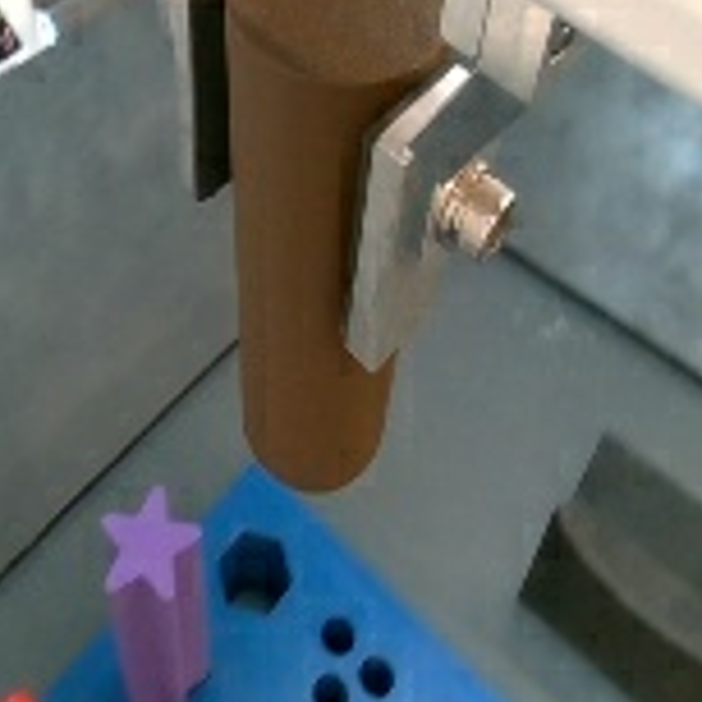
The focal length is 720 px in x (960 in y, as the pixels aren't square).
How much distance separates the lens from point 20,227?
0.452m

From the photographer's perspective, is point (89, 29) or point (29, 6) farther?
point (29, 6)

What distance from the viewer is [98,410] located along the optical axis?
0.484 m

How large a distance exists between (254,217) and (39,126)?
0.386 m

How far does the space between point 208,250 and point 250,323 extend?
1.307 feet

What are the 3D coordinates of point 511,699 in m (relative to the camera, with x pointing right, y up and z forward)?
(0.095, -0.157, 0.442)

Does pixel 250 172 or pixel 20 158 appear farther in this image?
pixel 20 158

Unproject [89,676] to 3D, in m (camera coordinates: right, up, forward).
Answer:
(-0.138, -0.130, 0.362)

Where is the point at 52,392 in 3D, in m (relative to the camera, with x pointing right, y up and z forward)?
(-0.200, -0.021, 0.461)

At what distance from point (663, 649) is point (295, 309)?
0.350 m

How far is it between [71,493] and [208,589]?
132 mm

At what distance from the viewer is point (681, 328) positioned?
1.987 ft

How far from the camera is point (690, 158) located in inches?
24.22

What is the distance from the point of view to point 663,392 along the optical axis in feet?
1.959

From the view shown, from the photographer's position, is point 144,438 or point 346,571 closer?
point 346,571

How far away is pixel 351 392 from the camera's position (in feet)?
0.555

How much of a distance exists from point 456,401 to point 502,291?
0.111 meters

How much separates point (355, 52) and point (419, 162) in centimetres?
1.9

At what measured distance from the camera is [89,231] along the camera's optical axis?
1.590ft

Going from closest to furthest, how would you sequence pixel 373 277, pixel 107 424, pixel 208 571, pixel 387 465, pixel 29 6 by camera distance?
pixel 373 277, pixel 208 571, pixel 107 424, pixel 387 465, pixel 29 6

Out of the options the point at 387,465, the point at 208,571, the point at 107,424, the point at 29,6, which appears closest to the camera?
the point at 208,571

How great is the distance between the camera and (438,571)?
19.01 inches

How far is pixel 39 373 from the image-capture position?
0.456 meters
